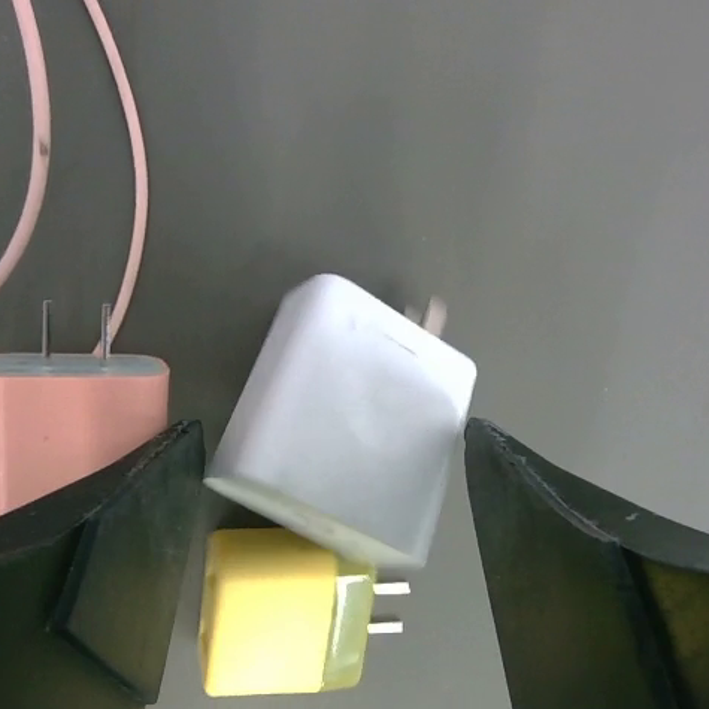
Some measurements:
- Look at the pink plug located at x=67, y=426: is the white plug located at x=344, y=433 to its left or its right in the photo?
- right
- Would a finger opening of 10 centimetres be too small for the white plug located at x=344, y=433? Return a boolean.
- false
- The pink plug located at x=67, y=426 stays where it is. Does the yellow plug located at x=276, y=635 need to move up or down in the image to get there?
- up
